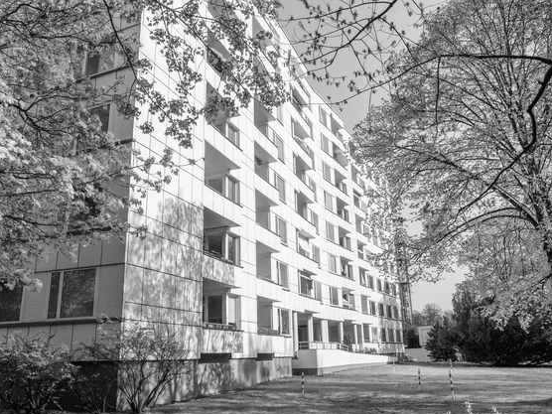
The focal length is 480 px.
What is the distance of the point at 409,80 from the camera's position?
45.8 feet

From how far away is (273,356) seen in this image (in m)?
25.8

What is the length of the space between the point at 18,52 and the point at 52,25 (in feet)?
3.08

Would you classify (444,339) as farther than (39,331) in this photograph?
Yes

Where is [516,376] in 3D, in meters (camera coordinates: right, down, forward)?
(12.96, 9.14, 26.18)

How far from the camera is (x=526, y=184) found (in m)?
12.6

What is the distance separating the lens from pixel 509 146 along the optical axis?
13.2 metres

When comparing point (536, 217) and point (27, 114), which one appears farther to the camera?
point (536, 217)

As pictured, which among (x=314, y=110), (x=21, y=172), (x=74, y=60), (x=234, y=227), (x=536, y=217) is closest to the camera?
(x=21, y=172)

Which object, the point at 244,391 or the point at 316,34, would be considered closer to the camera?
the point at 316,34

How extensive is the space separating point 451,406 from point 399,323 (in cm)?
4146

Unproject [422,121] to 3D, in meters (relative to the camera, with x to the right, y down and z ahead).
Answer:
(4.42, -2.57, 14.64)

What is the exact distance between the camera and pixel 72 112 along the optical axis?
33.3 ft

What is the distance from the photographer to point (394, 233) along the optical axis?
15392mm

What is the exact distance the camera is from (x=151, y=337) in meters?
14.9

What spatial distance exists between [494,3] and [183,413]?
14621 mm

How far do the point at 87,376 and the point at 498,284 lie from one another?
13.1 meters

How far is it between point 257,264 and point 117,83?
18.0 m

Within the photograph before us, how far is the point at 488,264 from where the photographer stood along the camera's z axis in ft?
52.1

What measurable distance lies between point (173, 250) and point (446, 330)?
3459 cm

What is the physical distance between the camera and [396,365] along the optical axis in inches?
1468

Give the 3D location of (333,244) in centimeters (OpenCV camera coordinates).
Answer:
(464, 307, 3945)

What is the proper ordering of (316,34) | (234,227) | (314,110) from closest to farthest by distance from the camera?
(316,34) → (234,227) → (314,110)
